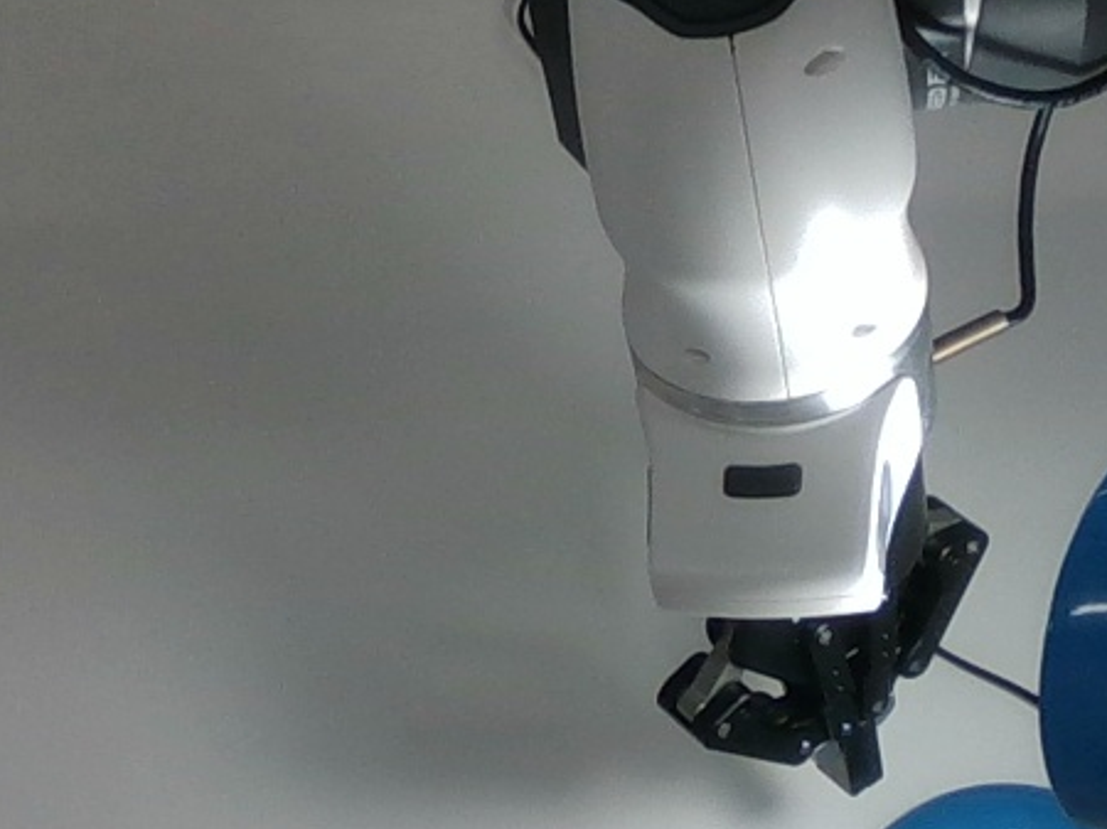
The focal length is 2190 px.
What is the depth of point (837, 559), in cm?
59.0
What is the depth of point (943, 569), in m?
0.740
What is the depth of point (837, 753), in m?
0.776
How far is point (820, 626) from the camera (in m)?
0.706
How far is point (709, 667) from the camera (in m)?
0.713
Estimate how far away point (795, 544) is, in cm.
59.3
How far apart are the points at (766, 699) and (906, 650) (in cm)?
5.1
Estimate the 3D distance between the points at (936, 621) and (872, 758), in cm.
6.1
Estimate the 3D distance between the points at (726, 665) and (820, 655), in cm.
3.1
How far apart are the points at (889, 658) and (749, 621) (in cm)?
7.0
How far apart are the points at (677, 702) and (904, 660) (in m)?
0.090
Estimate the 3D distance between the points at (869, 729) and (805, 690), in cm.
4.2
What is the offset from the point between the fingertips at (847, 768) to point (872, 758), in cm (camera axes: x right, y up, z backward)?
0.7, 0.5, 1.5
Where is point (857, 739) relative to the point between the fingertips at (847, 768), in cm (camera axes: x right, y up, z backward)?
0.0, 1.3, 2.8
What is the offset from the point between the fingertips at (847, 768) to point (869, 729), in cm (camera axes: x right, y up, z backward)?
0.4, 1.6, 2.7
